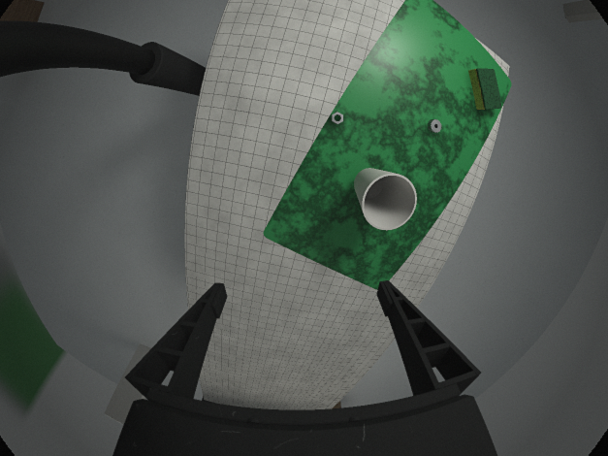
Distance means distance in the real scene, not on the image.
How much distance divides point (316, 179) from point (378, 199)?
0.122 meters

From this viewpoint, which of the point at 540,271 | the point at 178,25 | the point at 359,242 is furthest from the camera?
the point at 540,271

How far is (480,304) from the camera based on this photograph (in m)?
1.517

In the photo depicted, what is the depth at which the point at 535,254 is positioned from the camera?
4.360ft

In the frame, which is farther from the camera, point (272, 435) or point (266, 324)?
point (266, 324)

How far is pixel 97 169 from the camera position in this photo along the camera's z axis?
997 mm

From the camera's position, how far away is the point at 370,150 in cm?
39.0

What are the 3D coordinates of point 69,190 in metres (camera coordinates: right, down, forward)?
(-1.749, -0.277, 1.036)

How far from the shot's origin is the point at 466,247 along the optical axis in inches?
49.69

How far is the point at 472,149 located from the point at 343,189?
31.0 cm

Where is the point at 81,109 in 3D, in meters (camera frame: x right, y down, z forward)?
(-1.424, -0.763, 0.815)

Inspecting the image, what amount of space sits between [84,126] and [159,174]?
0.734 meters

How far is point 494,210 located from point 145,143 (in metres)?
2.151

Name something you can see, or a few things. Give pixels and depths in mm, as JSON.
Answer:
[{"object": "gear", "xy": [434, 125], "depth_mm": 362}, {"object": "sponge", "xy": [485, 88], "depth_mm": 293}, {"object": "cup", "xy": [385, 198], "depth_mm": 397}, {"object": "nut", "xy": [339, 114], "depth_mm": 354}]

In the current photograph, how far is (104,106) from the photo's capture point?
0.839 meters

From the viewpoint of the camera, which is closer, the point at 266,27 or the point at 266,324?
the point at 266,27

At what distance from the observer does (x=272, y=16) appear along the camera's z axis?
279 mm

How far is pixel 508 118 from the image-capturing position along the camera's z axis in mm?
891
